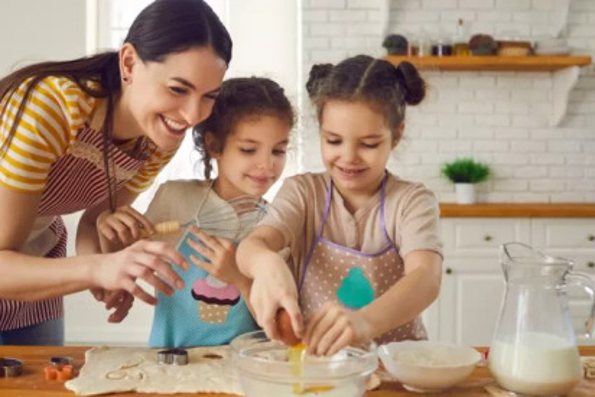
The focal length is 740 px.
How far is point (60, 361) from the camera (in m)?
1.312
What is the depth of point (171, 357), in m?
1.320
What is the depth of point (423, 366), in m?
1.190
